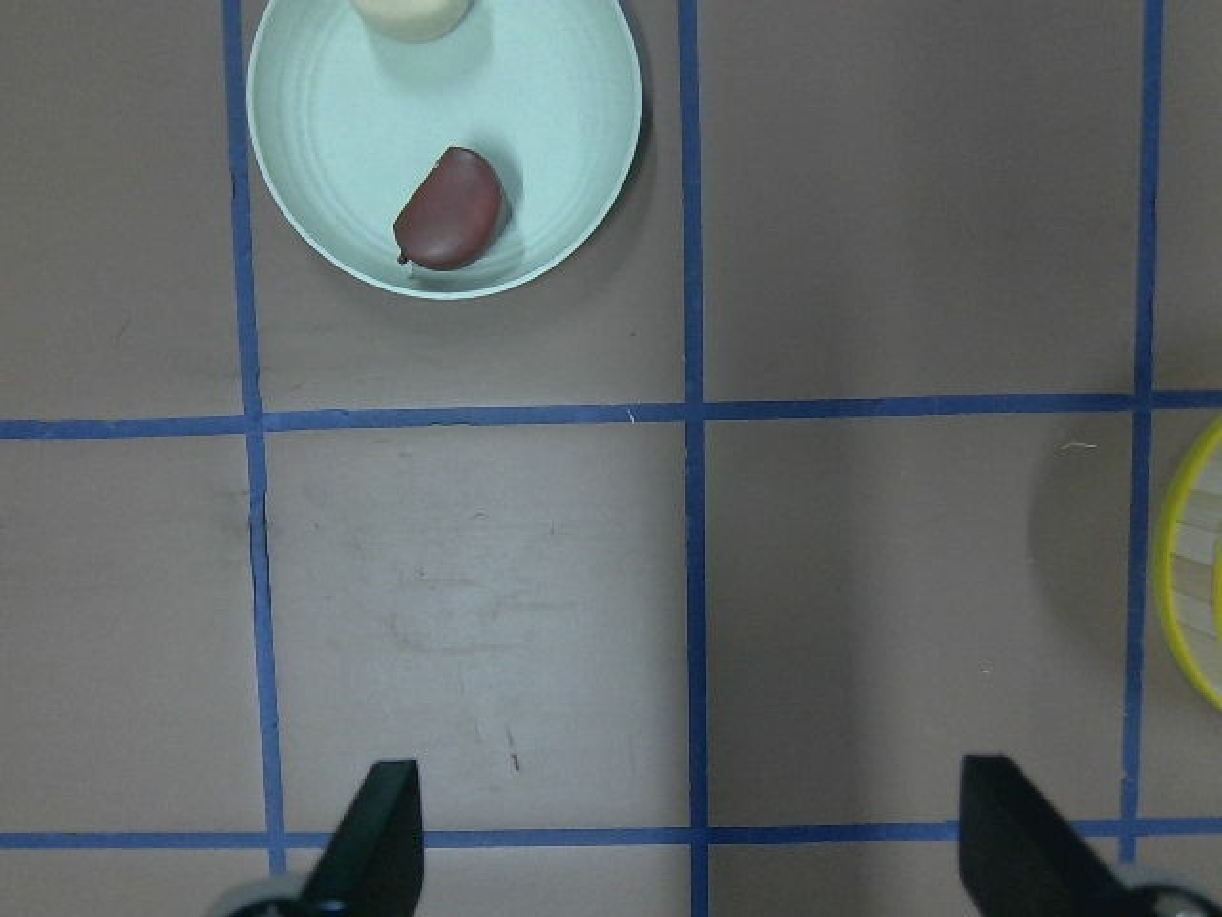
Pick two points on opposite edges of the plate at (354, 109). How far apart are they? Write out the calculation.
True size ~ 19.3 cm
Edge pixels: (254, 149), (634, 149)
Apparent size = 634 - 254 = 380 px
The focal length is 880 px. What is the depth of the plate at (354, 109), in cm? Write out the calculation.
Distance = focal length * true size / apparent size = 880 * 19.3 / 380 = 44.7 cm
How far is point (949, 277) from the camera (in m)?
0.471
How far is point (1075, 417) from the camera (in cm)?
47.5
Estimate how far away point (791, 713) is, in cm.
49.1
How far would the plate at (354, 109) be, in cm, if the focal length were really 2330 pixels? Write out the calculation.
Distance = focal length * true size / apparent size = 2330 * 19.3 / 380 = 118.3 cm
